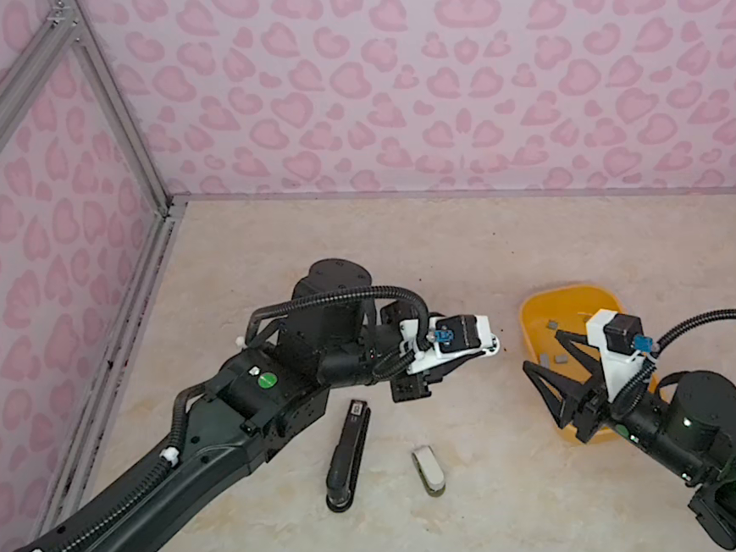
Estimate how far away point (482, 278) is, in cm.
111.1
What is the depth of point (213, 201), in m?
1.241
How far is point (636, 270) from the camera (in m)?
1.122
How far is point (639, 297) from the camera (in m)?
1.087
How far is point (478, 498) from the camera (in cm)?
86.7
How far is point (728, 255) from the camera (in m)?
1.147
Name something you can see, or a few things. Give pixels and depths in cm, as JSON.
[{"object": "black long stapler", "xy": [347, 453], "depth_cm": 86.8}, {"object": "aluminium frame left diagonal", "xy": [61, 27], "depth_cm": 91.5}]
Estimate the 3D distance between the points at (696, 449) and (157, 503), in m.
0.464
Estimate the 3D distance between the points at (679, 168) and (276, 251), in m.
0.786
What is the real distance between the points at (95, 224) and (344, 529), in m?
0.651
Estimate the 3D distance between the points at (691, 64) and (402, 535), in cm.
86.6
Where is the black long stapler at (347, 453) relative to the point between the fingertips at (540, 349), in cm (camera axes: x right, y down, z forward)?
-24.2, 16.3, 13.2
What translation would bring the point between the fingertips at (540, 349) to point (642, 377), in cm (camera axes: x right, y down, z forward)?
7.6, 0.7, -12.5
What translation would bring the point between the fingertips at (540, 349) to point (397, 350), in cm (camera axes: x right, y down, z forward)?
-16.0, -1.7, -11.9
